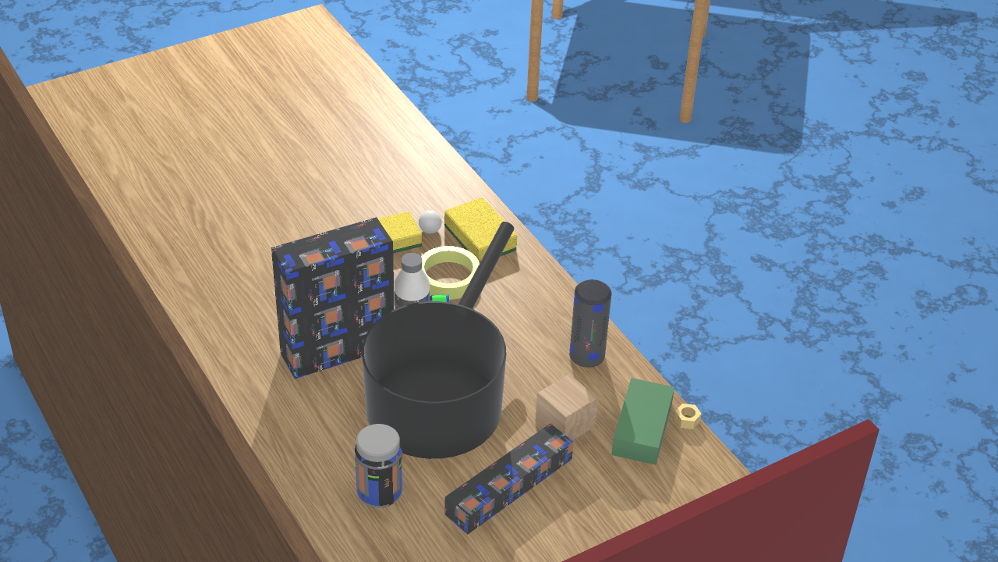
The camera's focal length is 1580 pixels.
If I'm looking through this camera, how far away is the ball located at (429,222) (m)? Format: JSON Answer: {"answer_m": 2.51}
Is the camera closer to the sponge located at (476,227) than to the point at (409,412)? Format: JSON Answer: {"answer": false}
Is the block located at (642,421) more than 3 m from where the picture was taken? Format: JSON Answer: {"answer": false}
